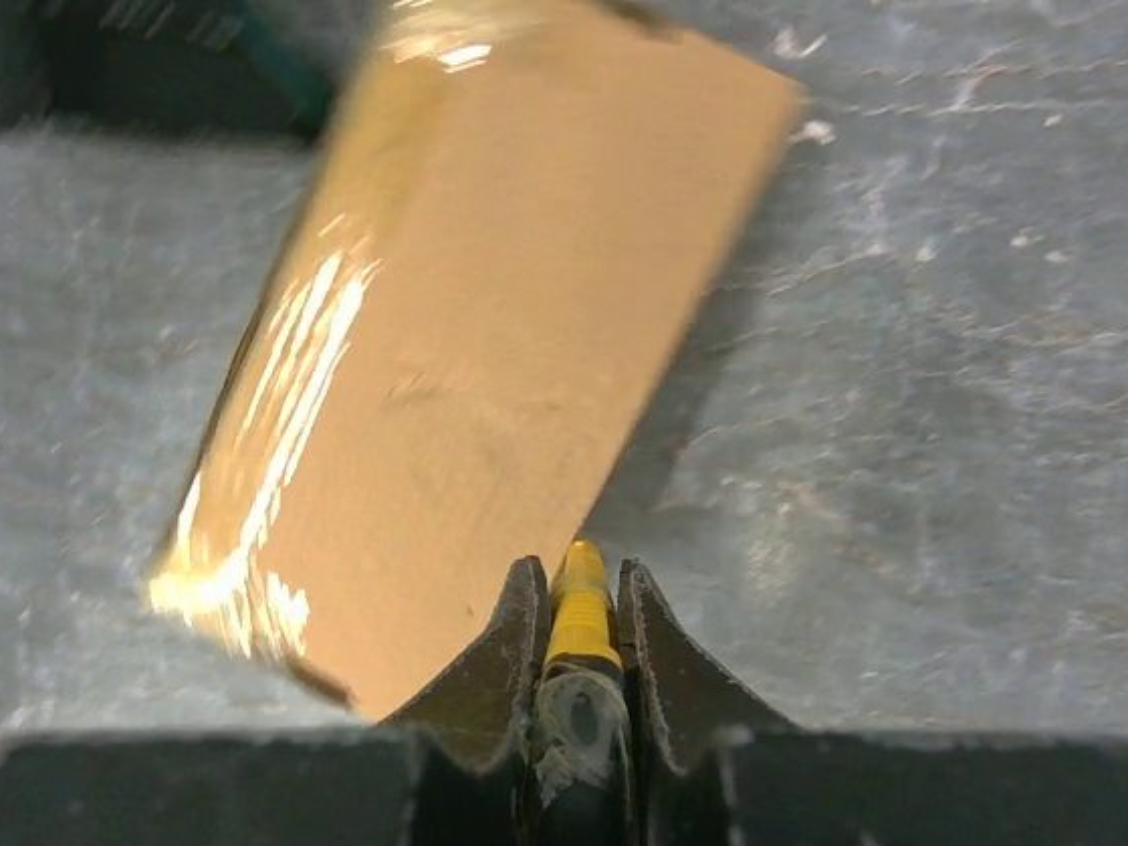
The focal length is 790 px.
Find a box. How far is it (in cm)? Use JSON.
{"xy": [543, 180], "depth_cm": 18.0}
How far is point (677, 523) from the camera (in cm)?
23.8
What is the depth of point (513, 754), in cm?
6.7
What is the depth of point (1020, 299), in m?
0.220
